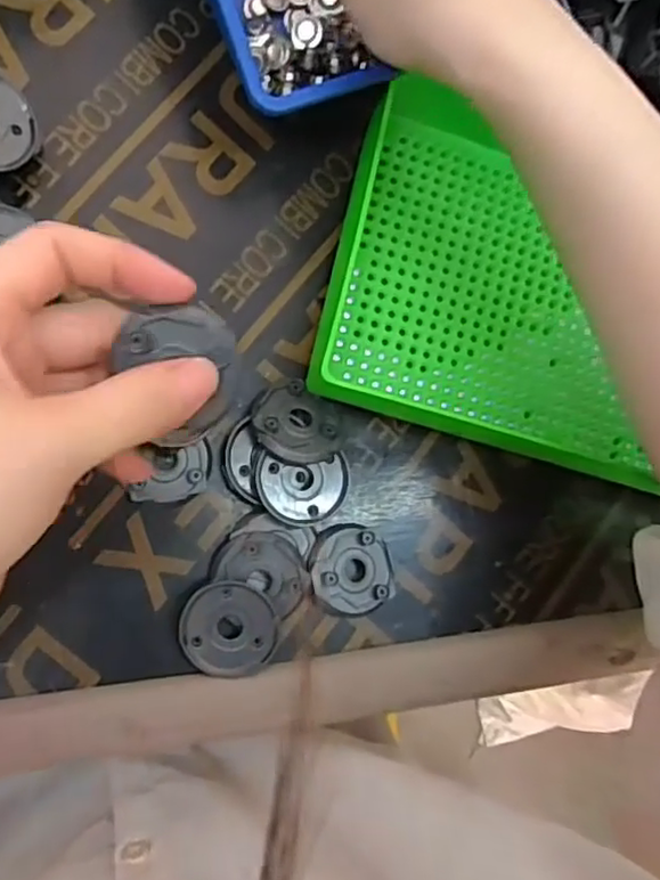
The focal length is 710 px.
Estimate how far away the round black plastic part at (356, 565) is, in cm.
32.6
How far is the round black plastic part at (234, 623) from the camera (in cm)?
31.3
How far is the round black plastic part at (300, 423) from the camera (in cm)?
31.8
